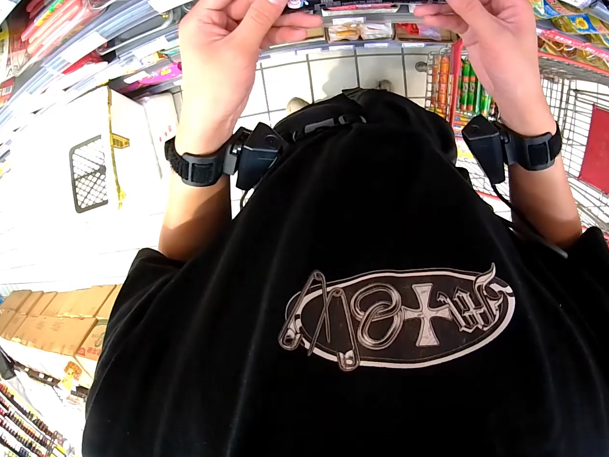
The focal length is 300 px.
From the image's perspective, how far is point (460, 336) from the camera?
141 millimetres

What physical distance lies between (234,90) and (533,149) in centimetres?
24.6

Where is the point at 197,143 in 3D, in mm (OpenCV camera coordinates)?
(-86, -68, 222)

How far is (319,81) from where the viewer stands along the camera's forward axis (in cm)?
120.4

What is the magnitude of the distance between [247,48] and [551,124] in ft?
0.820

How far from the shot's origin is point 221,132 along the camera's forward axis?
23.2 centimetres

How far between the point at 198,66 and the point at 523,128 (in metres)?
0.264

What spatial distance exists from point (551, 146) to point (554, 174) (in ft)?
0.104

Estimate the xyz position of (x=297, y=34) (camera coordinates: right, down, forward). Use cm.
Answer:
(-0.9, -14.1, 18.6)

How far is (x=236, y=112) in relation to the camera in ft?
0.745

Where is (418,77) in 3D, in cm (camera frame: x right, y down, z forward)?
(47.9, -67.0, 112.6)

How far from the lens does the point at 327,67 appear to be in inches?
46.49

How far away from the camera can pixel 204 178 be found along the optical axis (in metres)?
0.245

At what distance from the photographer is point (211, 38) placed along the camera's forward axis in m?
0.172

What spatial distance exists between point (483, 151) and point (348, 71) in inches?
44.18

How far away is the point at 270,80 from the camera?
123.1 centimetres

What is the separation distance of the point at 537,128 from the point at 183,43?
0.288 meters

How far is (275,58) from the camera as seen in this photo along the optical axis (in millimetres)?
1112
